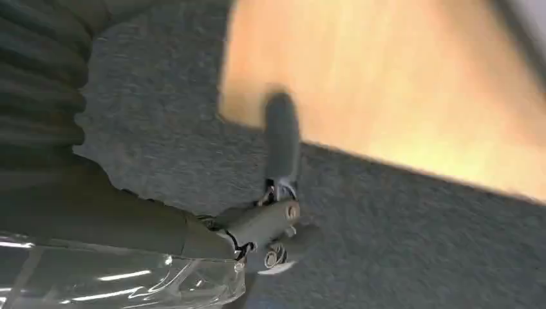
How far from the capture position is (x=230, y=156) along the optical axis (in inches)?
45.70

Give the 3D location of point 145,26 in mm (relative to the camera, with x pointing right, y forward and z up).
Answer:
(-475, 1032, 488)

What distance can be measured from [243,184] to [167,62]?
1.880ft

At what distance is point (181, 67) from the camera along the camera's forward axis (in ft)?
3.48

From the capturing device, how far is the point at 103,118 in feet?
3.94

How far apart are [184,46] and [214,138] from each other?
0.36 metres

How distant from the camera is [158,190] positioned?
1.28 meters

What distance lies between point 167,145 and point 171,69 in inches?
12.43

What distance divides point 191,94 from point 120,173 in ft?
1.78

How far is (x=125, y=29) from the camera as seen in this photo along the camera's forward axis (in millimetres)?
1052

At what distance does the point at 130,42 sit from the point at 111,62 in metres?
0.12

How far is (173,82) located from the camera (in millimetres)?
1087

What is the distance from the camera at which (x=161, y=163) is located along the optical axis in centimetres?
122.9

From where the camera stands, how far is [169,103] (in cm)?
112.4

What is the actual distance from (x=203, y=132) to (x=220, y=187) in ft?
0.84

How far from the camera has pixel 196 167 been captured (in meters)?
1.21

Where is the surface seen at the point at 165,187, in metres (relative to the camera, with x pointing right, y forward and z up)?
(-0.494, 1.273, -0.142)

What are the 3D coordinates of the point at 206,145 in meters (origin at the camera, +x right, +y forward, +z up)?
(-0.277, 1.159, 0.045)
